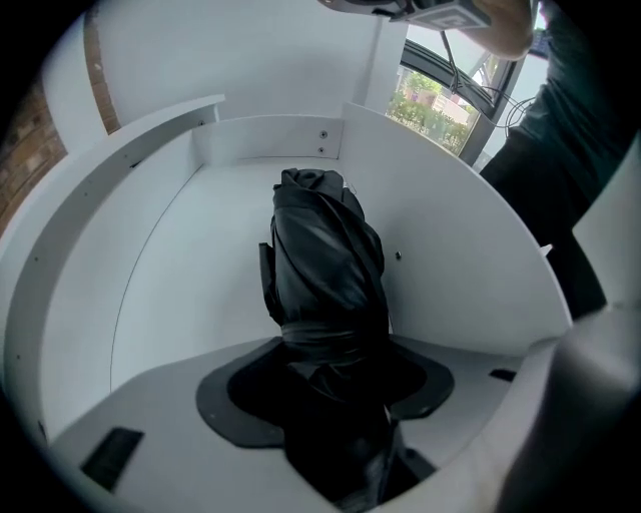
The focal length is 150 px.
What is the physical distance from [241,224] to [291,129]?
0.193 m

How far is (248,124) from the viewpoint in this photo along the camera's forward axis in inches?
7.53

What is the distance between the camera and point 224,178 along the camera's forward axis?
19.6 centimetres

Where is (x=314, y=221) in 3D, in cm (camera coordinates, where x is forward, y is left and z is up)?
(9.4, 0.5, 2.3)

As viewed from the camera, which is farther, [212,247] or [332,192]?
[212,247]

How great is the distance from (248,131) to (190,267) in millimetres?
240

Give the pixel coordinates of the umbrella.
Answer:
[326,266]

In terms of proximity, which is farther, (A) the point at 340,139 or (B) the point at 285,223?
(A) the point at 340,139

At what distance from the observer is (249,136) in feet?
0.676

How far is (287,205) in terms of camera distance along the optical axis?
3.77 inches

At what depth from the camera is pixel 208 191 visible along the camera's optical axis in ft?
0.585

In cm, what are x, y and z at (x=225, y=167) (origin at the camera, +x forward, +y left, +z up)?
(21.4, 16.9, 15.8)

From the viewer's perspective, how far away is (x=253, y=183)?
0.620ft

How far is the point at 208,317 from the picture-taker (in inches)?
3.91

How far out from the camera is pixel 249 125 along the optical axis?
19.3cm

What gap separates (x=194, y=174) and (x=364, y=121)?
0.950 ft

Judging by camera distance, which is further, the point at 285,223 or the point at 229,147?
the point at 229,147

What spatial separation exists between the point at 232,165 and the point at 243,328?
26.4cm
